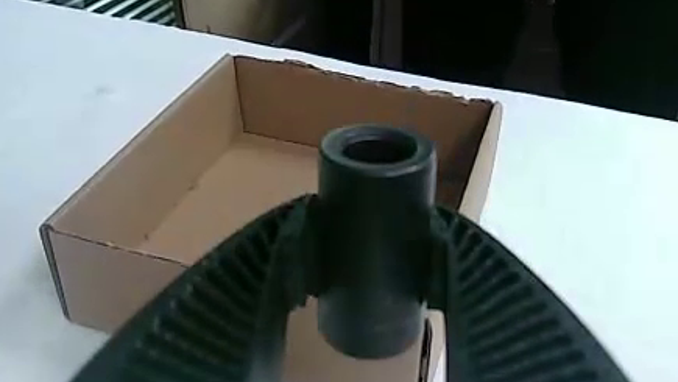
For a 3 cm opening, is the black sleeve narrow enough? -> Yes
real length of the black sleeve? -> 4.4 cm
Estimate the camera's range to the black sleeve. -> 12.7 cm
